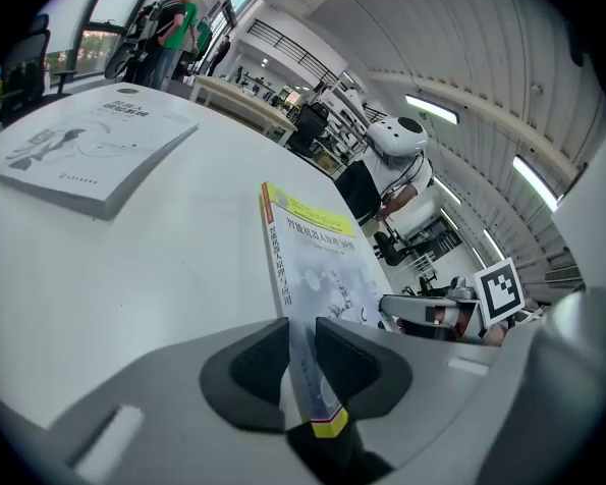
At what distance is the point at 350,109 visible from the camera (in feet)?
9.76

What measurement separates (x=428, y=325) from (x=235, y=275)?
0.744ft

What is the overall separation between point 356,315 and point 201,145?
339 millimetres

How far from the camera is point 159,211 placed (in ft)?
0.34

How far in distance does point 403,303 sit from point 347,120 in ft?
13.37

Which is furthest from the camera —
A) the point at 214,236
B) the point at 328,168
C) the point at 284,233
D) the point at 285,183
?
the point at 328,168

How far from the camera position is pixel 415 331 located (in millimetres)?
179

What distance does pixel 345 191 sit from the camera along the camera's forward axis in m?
1.15

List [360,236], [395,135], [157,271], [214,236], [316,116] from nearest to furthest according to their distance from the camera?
[157,271] < [214,236] < [360,236] < [395,135] < [316,116]

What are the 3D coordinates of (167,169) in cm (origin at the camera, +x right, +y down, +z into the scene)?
(-15.4, -8.4, 13.0)

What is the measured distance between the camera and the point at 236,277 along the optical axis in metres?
0.12

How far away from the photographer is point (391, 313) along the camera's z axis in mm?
184

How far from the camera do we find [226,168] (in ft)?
0.67

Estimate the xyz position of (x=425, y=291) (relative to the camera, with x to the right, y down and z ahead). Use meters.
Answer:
(2.539, 1.014, 2.628)

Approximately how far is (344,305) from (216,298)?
0.445 ft

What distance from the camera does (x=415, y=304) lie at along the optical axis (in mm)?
162

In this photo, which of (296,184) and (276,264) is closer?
(276,264)

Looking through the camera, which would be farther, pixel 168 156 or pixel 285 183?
pixel 285 183

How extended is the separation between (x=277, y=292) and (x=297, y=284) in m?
0.02

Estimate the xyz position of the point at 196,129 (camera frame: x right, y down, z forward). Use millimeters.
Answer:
(-195, -210, 210)

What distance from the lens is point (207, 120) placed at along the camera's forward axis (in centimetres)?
26.2

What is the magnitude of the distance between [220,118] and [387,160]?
0.99 metres

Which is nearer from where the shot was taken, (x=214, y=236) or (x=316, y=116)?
(x=214, y=236)
